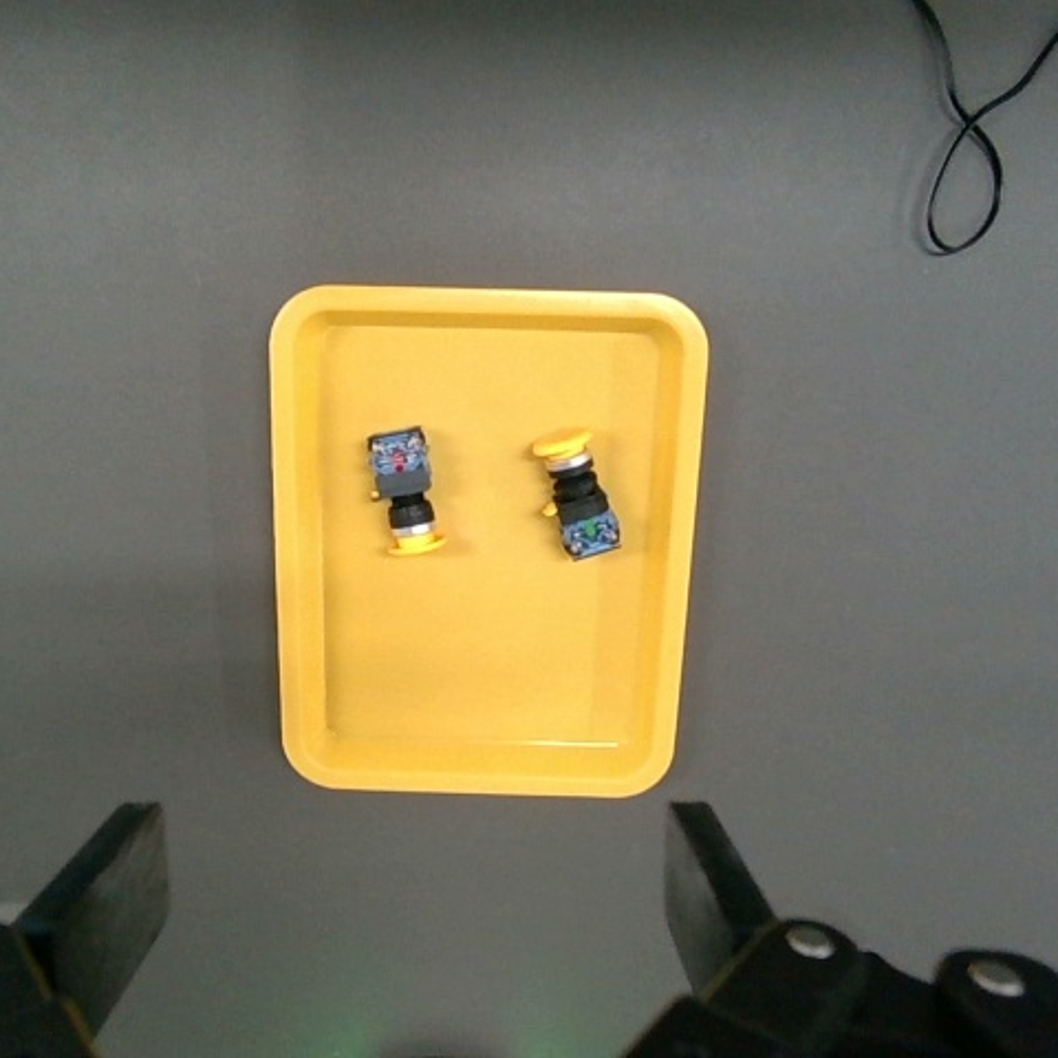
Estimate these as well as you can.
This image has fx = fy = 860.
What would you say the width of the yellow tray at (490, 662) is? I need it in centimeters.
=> 26.1 cm
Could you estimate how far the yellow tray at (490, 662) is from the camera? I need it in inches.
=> 23.1 in
